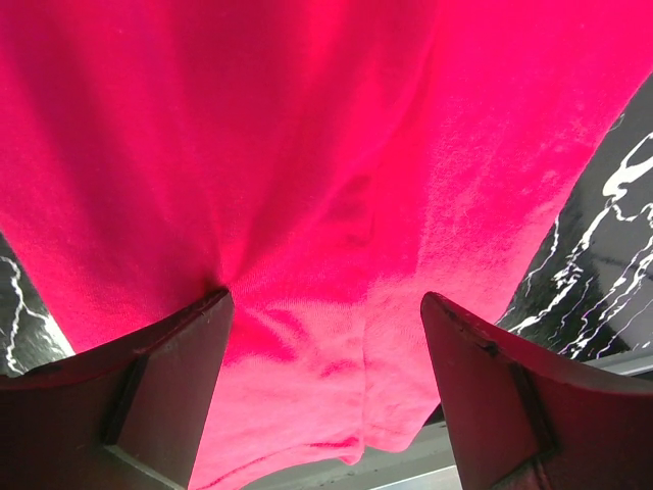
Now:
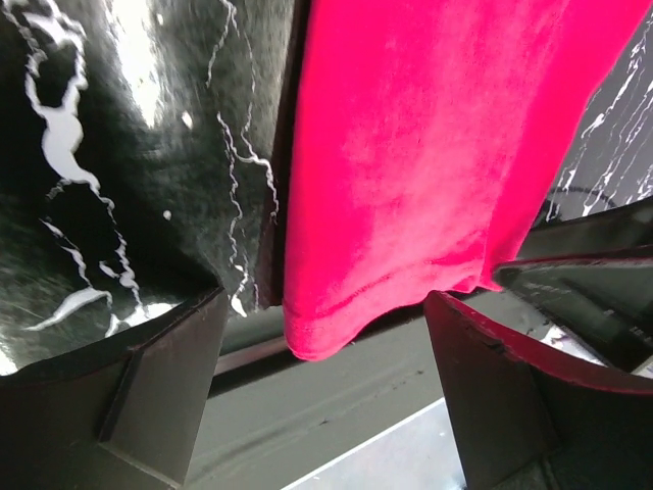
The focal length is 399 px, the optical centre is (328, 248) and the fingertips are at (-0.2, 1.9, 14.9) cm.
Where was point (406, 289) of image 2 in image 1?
[289, 459]
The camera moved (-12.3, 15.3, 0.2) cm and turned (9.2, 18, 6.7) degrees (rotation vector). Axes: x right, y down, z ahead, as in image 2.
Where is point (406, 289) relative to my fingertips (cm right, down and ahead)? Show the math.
Same point in image 1: (289, 459)
Lens distortion: small
With the camera's turn undone = (289, 459) rotated by (-9.2, -18, -6.7) degrees = (177, 584)
Shift in y = 584 - 289 = 295 px
Pixels from centre = 584 - 248 = 336 px
Depth = (focal length · move down - pixels from centre · move ahead) / shift = (399 · 15.3 - 336 · 0.2) / 295 = (6104.7 - 67.2) / 295 = 6037.5 / 295 = 20.5 cm
Right of the camera = (x - centre x) · depth / focal length = (406 - 328) · 20.5 / 399 = 4.0 cm
Down from the camera = (y - centre y) · depth / focal length = (289 - 248) · 20.5 / 399 = 2.1 cm
From the fingertips = (right, down, depth) - fingertips = (4.0, 2.1, 20.5) - (-0.2, 1.9, 14.9) = (4.2, 0.2, 5.6) cm
If I closed now, would that point be between the fingertips? no
